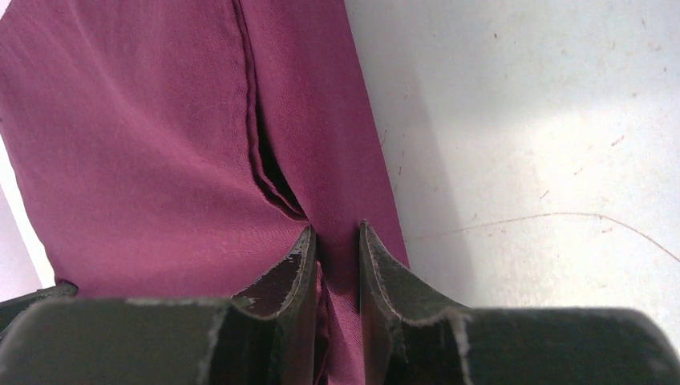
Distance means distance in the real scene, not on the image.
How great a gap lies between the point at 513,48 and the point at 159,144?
205 mm

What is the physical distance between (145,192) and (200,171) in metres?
0.066

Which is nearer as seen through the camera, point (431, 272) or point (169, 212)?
point (431, 272)

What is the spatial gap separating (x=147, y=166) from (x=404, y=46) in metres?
0.184

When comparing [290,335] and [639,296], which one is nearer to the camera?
[290,335]

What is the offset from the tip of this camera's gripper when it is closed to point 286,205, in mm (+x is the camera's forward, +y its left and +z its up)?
(21, 26, 10)

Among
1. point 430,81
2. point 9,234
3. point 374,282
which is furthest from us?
point 9,234

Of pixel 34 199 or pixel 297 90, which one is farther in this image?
pixel 34 199

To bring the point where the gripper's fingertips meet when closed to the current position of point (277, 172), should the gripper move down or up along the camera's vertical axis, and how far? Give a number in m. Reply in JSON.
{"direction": "up", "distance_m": 0.026}

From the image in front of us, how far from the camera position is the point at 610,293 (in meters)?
0.155

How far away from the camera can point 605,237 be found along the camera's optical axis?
5.94 inches

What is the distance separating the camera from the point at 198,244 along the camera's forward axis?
0.740 feet

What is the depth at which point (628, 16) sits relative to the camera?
0.423 feet

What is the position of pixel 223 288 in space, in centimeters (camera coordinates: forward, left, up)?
(22.6, 7.8, -6.3)

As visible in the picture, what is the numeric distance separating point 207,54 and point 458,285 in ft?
0.585

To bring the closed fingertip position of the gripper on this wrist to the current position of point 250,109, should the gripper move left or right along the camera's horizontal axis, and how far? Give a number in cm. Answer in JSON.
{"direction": "left", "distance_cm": 4.1}

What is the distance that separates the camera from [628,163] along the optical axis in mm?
140

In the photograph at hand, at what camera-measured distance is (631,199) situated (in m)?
0.143

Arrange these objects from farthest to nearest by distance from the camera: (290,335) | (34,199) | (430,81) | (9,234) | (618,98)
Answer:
1. (9,234)
2. (34,199)
3. (430,81)
4. (618,98)
5. (290,335)

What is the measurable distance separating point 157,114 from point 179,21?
56 millimetres

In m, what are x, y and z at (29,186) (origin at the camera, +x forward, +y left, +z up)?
(0.304, 0.279, 0.006)

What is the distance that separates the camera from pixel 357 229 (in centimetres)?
14.7

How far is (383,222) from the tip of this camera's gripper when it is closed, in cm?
3.0

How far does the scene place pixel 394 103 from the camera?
0.187 metres

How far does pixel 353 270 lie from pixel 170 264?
0.169 metres

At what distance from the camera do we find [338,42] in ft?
0.516

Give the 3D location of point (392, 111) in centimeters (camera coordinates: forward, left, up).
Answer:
(18.9, -2.7, 4.4)
